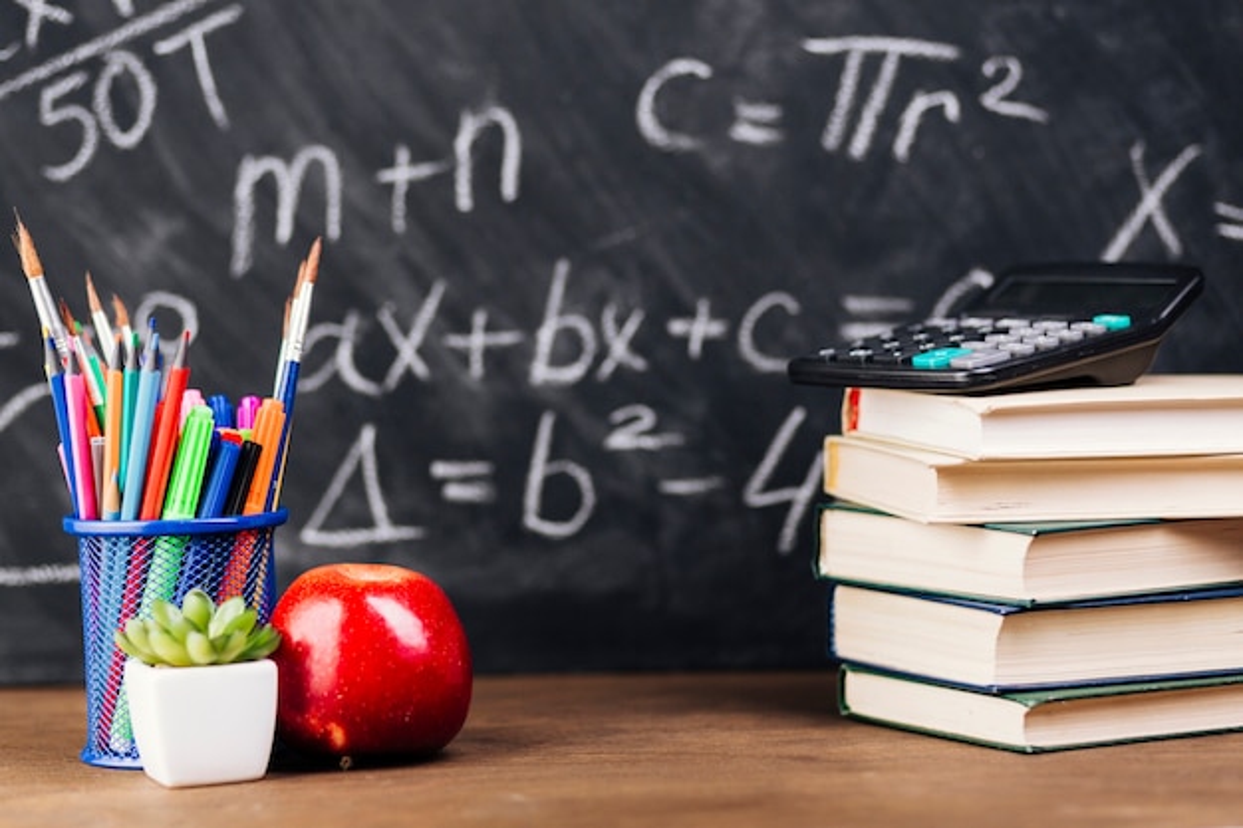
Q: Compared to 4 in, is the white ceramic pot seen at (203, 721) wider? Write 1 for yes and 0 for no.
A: 0
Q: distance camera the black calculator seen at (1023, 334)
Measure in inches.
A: Around 45 in.
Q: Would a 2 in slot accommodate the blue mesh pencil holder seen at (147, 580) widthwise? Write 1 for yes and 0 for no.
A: 0
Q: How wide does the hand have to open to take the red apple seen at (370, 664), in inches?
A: Around 3 in.
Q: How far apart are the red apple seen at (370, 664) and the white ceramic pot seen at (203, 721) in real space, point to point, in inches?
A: Around 3 in.
